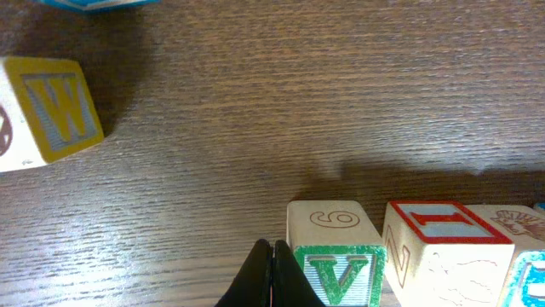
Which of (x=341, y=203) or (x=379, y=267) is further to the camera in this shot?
(x=341, y=203)

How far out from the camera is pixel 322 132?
0.105 m

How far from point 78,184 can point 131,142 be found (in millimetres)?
30

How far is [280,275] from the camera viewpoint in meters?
0.068

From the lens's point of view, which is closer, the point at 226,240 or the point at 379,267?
the point at 379,267

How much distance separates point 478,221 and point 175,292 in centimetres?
12.9

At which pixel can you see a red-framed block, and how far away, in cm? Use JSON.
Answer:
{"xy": [443, 243], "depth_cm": 8.6}

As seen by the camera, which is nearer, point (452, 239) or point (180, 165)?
point (452, 239)

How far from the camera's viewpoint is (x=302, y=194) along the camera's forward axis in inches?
4.42

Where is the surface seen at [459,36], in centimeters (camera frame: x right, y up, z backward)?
(6.6, 4.0, -9.5)

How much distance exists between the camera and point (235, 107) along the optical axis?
0.102 metres

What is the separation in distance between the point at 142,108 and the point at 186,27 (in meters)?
0.033

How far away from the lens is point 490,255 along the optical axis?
8.7 cm

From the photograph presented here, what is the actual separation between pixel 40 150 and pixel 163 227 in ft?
0.181

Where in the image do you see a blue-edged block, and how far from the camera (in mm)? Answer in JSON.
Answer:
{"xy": [531, 286], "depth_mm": 89}

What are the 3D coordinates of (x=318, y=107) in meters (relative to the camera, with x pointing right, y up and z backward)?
(0.018, 0.016, -0.102)

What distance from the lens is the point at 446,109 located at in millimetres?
102

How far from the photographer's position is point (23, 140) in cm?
7.5

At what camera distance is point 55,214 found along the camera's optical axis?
0.116 meters
